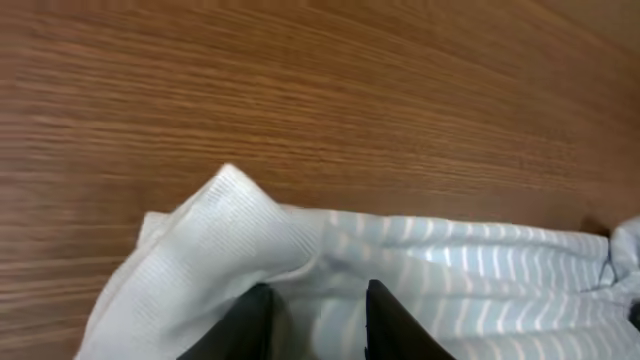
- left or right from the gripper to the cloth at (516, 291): right
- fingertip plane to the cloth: 44 millimeters
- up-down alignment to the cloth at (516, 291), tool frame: 43 millimeters down
